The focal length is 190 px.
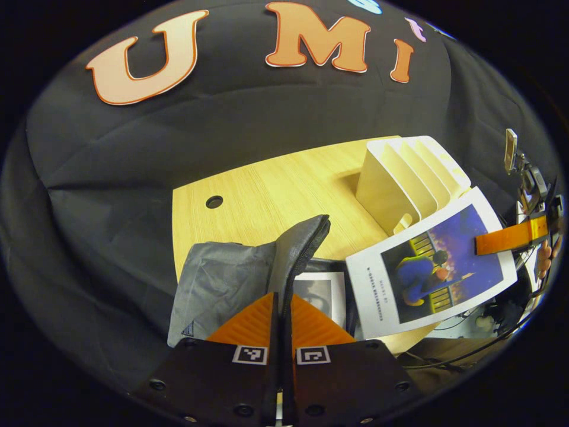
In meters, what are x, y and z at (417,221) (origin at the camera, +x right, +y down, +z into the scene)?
(0.296, 0.018, 0.347)

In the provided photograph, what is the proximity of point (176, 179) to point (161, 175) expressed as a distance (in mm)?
62

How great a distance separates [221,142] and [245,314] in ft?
1.943

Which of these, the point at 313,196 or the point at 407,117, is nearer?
the point at 313,196

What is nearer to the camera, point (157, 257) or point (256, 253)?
point (256, 253)

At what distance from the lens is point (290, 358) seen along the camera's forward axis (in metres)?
0.062

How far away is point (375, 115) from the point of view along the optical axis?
0.655 m

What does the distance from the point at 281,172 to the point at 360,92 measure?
47.9 cm

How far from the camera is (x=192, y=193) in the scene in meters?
0.611

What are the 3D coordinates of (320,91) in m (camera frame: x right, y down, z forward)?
(0.127, -0.468, 0.505)

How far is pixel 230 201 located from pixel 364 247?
42.5 centimetres

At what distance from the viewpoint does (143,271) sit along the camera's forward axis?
1.878 ft

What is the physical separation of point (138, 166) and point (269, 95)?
498 millimetres

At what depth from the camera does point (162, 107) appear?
372 millimetres

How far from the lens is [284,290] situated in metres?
0.130

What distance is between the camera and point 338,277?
0.381 m

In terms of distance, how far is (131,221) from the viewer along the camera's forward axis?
0.549 m

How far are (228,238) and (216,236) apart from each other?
0.036 meters

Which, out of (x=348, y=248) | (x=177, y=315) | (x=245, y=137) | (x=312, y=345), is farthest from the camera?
(x=245, y=137)

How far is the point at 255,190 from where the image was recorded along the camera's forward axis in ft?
1.986

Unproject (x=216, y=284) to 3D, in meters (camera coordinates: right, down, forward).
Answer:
(-0.145, 0.172, 0.357)

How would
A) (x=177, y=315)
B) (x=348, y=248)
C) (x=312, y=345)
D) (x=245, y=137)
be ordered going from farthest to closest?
(x=245, y=137)
(x=348, y=248)
(x=177, y=315)
(x=312, y=345)

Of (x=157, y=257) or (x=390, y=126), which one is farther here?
(x=390, y=126)
